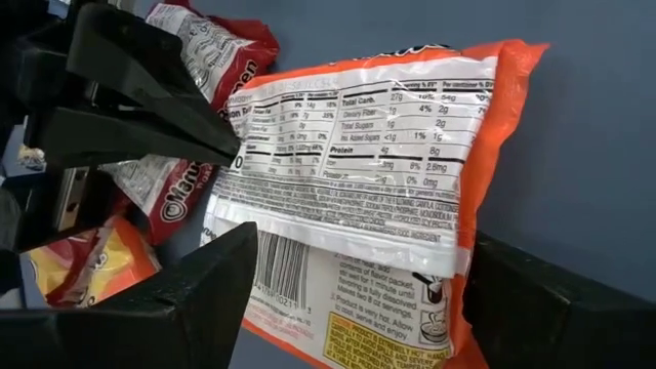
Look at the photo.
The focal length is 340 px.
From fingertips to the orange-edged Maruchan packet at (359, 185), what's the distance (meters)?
0.02
